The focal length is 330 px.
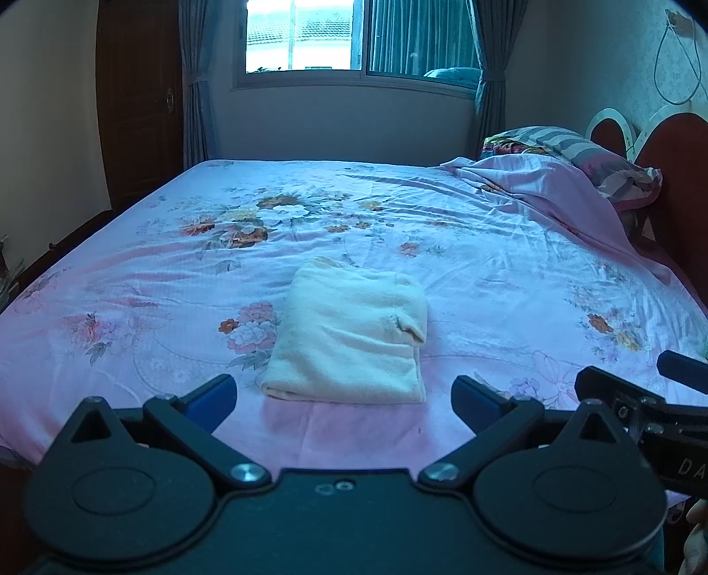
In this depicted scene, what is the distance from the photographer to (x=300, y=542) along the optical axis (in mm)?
43

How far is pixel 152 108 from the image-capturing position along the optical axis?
5.893ft

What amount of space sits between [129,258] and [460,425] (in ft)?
2.41

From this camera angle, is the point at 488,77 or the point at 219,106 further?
the point at 219,106

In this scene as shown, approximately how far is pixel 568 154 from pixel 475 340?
3.124ft

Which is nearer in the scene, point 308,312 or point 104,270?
point 308,312

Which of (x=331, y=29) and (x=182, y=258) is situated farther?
(x=331, y=29)

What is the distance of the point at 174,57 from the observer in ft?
5.21

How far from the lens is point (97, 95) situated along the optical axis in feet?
5.51

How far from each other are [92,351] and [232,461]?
50.4 cm

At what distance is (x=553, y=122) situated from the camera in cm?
157.6

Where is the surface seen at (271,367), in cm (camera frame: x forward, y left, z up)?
(37.0, 8.7, -7.9)

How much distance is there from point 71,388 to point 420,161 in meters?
2.16

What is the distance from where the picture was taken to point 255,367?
15.60 inches

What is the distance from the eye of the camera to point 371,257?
2.124ft

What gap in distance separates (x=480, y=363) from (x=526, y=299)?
218 millimetres

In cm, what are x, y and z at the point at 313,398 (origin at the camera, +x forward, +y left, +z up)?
(35.5, 3.6, -11.0)

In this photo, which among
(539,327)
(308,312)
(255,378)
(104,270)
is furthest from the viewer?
(104,270)

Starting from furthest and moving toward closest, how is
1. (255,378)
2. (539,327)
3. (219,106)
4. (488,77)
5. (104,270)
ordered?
(219,106) → (488,77) → (104,270) → (539,327) → (255,378)

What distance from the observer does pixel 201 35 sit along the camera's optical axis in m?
1.42

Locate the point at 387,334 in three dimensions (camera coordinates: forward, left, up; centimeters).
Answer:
(42.3, -5.4, -4.4)

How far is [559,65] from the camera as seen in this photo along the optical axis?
134.8 cm

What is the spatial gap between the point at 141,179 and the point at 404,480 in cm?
276.3
